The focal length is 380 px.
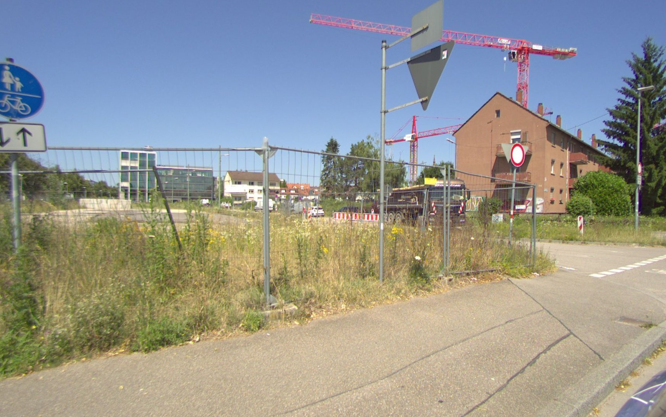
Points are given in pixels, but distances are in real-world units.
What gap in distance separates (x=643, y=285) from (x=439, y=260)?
446cm

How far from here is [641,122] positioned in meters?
38.8

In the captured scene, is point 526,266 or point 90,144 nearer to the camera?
point 90,144

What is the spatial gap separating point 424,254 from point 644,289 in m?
4.42

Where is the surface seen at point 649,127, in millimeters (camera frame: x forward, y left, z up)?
(37469, -31382, 7726)

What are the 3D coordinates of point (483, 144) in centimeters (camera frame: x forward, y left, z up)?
(4028, -1594, 659)

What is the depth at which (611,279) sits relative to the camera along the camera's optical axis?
8.15 meters

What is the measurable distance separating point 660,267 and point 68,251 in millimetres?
13050

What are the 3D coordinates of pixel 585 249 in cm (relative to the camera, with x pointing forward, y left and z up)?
(1461, -976, -154)

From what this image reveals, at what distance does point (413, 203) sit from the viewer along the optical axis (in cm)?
2874

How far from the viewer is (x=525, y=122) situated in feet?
123

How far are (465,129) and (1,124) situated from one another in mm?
42242

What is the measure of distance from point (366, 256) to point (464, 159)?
39.0 m

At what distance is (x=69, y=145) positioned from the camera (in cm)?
427

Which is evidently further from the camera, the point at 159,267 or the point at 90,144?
the point at 159,267

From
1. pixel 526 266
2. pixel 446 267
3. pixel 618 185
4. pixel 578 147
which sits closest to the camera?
pixel 446 267

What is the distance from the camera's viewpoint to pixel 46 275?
398 centimetres

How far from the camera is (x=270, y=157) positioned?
14.6 feet

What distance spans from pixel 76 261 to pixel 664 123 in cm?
5092

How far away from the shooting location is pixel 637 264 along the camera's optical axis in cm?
1072

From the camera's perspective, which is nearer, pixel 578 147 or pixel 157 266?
pixel 157 266

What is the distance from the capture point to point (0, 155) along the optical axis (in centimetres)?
6763

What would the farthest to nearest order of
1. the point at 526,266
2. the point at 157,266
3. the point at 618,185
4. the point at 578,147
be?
the point at 578,147, the point at 618,185, the point at 526,266, the point at 157,266
